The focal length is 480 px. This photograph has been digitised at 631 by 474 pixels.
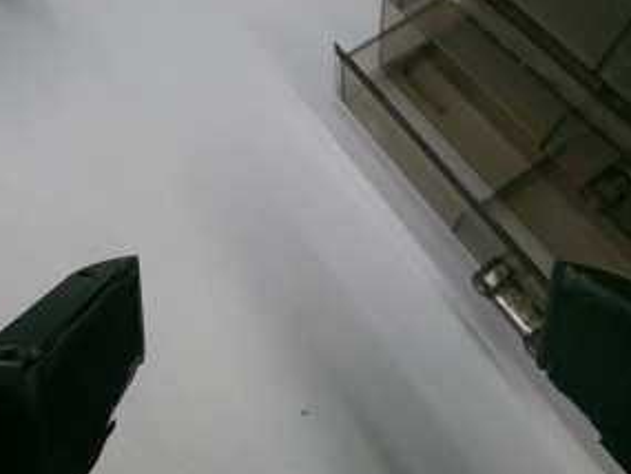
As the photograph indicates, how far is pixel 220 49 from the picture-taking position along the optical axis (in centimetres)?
22.8

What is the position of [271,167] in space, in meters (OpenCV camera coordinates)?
(-0.019, -0.029, 0.204)

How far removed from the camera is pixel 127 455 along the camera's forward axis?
16.8 cm

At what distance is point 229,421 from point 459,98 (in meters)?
0.158

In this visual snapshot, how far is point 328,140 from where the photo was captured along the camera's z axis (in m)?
0.205

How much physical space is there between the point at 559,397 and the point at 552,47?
11.1 centimetres

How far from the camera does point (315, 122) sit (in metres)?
0.209

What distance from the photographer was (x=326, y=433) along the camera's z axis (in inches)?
6.52

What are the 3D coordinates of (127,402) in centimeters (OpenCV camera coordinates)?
(-7.0, 6.1, 17.4)

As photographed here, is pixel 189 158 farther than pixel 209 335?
Yes

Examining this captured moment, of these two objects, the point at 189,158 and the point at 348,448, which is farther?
the point at 189,158

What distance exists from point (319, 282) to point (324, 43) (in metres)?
0.114

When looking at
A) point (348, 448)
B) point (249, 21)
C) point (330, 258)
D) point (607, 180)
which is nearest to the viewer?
point (607, 180)

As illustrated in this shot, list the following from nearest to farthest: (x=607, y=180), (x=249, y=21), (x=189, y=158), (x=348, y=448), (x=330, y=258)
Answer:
(x=607, y=180), (x=348, y=448), (x=330, y=258), (x=189, y=158), (x=249, y=21)

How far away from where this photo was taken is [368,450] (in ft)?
0.533

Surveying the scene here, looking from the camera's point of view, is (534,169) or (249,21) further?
(249,21)

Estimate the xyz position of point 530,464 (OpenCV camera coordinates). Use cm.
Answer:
(6.9, 7.4, 15.8)

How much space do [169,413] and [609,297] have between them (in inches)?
5.80

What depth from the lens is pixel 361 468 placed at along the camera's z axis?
16.1 centimetres

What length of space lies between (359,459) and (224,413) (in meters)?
0.050

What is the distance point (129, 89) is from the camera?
0.736 ft

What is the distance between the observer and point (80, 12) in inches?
9.63

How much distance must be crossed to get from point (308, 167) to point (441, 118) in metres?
0.059
